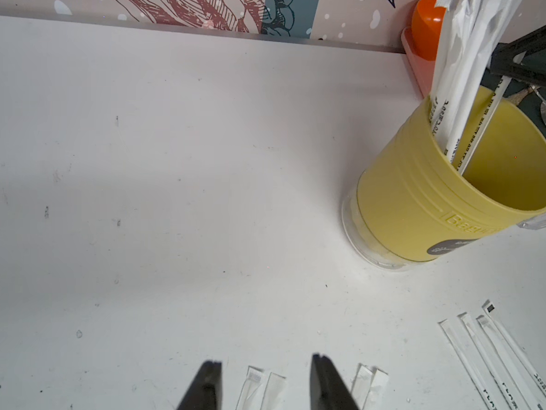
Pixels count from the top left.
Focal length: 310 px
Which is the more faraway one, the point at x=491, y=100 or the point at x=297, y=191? point at x=297, y=191
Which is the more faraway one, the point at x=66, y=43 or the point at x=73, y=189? point at x=66, y=43
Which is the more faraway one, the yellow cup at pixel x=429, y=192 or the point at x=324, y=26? point at x=324, y=26
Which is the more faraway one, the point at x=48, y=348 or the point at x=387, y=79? point at x=387, y=79
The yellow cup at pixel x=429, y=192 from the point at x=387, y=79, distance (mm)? 325
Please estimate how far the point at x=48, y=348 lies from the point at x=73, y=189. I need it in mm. 133
